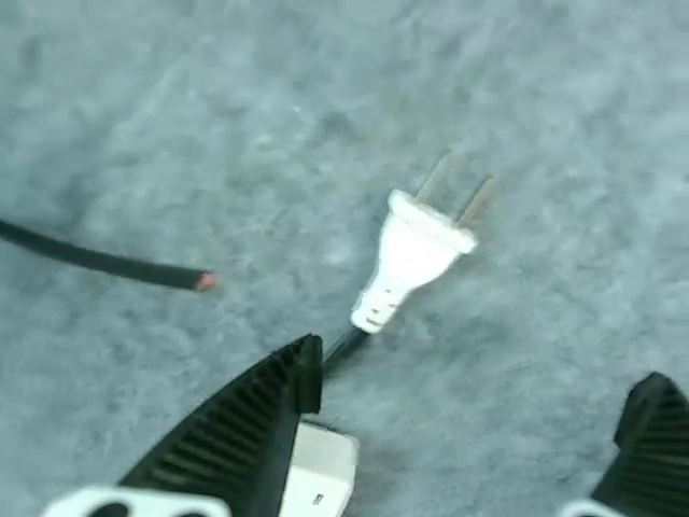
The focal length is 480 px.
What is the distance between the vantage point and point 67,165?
0.129m

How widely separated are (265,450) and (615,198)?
0.106m

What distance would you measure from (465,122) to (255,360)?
0.309ft

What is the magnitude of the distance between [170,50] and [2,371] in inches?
4.67

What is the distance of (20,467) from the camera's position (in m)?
0.175

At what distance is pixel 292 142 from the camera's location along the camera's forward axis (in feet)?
0.406

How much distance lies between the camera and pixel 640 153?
0.404 feet

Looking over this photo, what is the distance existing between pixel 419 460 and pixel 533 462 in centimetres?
3.9

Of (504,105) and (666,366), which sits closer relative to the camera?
(504,105)

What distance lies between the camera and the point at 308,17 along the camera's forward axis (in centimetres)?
11.2

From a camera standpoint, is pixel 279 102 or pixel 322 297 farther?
pixel 322 297

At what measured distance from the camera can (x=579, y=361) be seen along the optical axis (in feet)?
0.489

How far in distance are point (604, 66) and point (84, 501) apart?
0.135 m

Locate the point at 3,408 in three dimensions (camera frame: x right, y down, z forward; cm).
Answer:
(-12.0, 5.1, 16.4)

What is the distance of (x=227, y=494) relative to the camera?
0.079 m

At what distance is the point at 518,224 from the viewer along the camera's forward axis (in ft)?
0.433

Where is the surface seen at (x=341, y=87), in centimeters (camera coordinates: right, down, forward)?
(-0.4, -4.2, 11.8)

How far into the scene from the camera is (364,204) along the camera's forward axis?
13.0cm

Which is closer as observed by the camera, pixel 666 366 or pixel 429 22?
pixel 429 22

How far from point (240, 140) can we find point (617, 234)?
10.3 cm

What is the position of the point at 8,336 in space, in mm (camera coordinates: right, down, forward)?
(-109, 24, 152)
